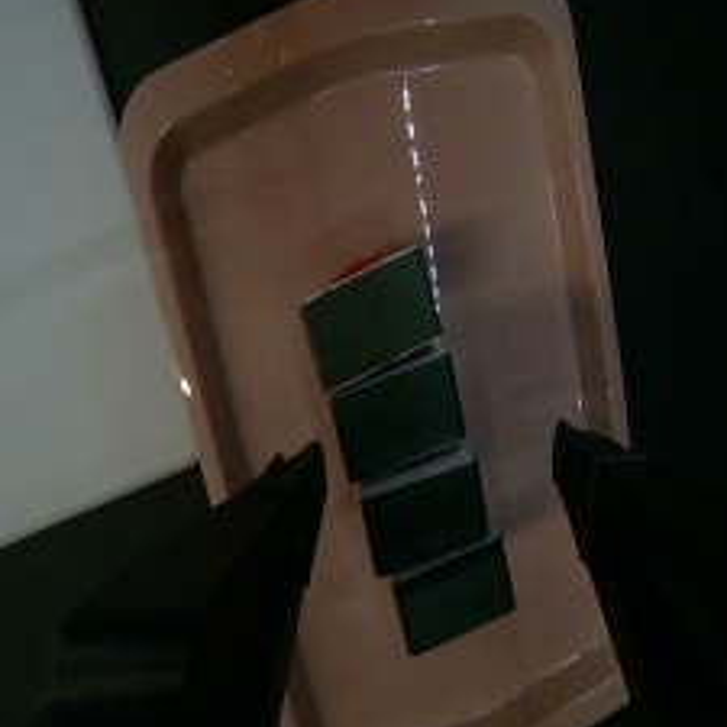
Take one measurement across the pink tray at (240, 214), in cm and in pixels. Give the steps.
Actual size: about 15.2 cm
Edge pixels: (199, 444), (616, 339)
Size in pixels = sqrt((616 - 199)^2 + (444 - 339)^2) = 430 px
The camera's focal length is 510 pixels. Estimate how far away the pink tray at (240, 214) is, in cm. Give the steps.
Distance = focal length * actual size / size in pixels = 510 * 15.2 / 430 = 18.0 cm
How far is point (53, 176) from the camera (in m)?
0.162
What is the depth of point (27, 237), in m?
0.164
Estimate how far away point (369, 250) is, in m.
0.177
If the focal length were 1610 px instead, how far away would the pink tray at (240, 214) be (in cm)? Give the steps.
Distance = focal length * actual size / size in pixels = 1610 * 15.2 / 430 = 56.9 cm
